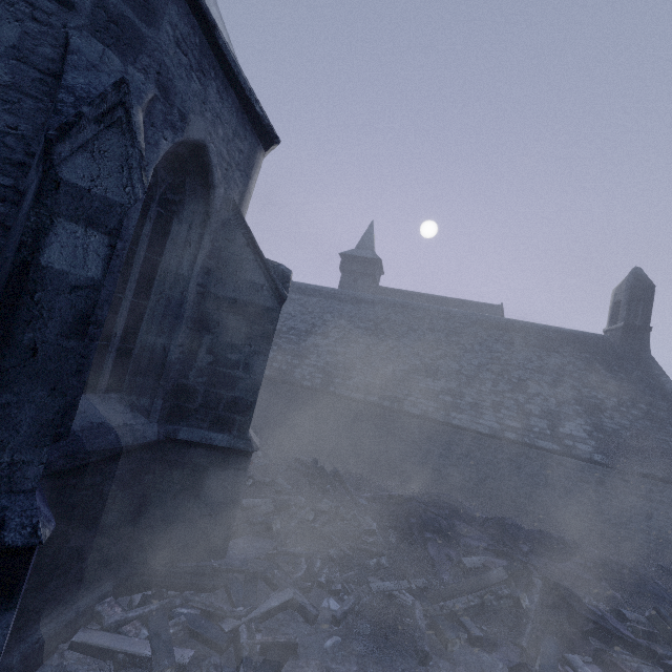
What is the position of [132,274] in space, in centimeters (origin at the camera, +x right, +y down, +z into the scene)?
(-270, -82, 446)

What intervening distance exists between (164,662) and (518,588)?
21.6 feet

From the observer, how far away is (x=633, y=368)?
643 inches

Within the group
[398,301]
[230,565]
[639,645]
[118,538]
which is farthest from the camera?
[398,301]

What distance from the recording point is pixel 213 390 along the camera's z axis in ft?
17.8

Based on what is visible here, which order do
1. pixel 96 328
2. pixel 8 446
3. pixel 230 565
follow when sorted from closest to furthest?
pixel 8 446
pixel 96 328
pixel 230 565

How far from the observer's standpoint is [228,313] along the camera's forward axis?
5539mm

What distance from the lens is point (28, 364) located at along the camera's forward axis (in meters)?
2.26

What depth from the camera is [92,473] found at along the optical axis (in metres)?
3.76

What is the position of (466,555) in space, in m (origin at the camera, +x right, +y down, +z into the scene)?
(3.12, 5.24, 8.01)

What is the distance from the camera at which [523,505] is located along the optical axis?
12648 mm

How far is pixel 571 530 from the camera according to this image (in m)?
12.2

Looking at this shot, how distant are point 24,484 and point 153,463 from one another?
2853 millimetres

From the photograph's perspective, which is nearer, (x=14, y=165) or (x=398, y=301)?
(x=14, y=165)

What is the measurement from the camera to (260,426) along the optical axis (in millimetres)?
15359

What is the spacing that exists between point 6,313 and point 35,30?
8.46 ft

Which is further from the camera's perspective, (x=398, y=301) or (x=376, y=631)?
(x=398, y=301)

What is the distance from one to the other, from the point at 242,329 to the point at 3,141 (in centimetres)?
339

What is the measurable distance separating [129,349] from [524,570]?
28.3ft

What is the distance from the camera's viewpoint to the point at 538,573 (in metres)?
7.23

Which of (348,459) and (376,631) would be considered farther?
(348,459)

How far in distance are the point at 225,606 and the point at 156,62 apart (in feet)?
22.6

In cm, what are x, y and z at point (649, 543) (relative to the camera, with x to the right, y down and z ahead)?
(1088, 720, 1166)
